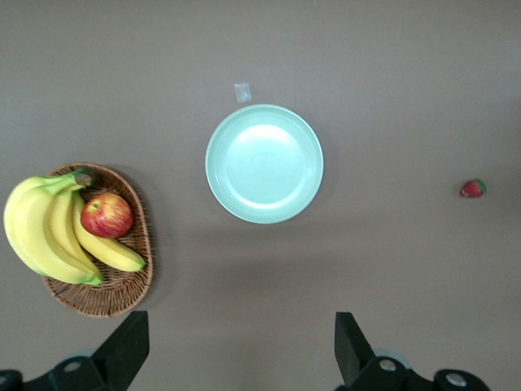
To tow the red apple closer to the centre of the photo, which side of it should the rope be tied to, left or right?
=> Right.
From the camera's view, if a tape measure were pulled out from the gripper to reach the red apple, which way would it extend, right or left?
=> Left.
